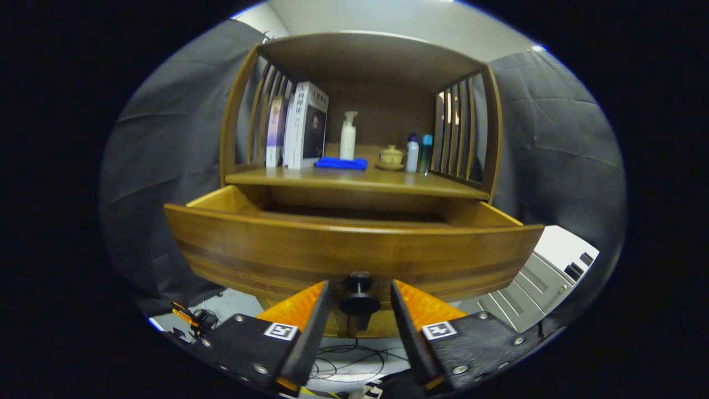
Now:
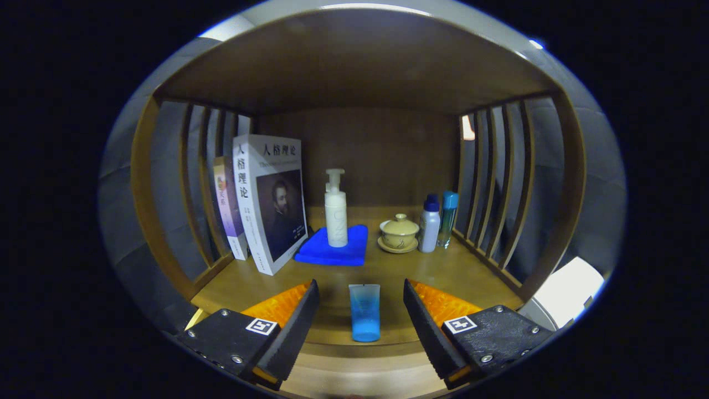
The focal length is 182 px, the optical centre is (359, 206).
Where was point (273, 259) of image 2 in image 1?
[303, 158]
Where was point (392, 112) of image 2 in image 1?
[391, 88]
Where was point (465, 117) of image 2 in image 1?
[439, 94]
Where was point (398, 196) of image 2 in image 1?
[390, 140]
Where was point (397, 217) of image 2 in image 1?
[389, 147]
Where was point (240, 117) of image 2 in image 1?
[288, 81]
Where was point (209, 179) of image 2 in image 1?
[267, 108]
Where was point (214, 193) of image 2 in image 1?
[267, 117]
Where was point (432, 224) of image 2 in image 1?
[413, 150]
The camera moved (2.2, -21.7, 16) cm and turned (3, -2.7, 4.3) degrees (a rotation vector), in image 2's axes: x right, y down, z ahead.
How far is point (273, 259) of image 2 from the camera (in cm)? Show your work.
Match in image 1: (303, 158)
Lens distortion: too large to triangulate
Depth ~ 28.4 cm
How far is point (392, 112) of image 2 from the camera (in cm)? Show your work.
Match in image 1: (391, 88)
Lens distortion: too large to triangulate
Depth ~ 39.3 cm
